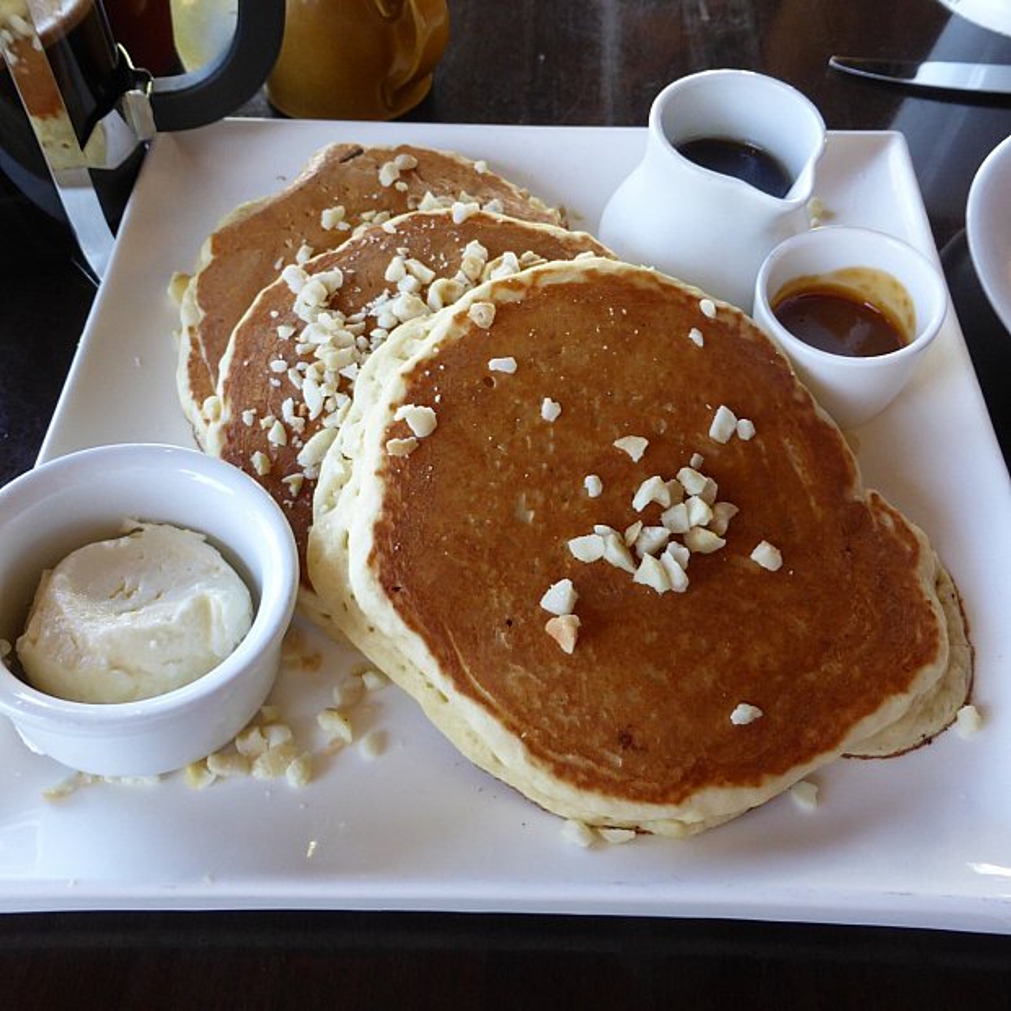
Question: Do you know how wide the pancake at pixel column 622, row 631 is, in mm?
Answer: Around 161 mm across.

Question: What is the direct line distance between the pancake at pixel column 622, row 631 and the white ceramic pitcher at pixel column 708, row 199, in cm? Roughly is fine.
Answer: Estimated: 13 cm.

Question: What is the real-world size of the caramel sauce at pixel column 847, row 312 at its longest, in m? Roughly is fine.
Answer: It comes to about 0.04 m.

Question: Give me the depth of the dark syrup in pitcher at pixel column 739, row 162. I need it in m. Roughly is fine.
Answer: Somewhere near 0.44 m.

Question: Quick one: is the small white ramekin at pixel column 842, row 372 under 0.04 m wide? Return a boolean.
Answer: False

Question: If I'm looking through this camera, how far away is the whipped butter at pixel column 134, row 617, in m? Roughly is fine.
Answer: It's about 0.34 m away.

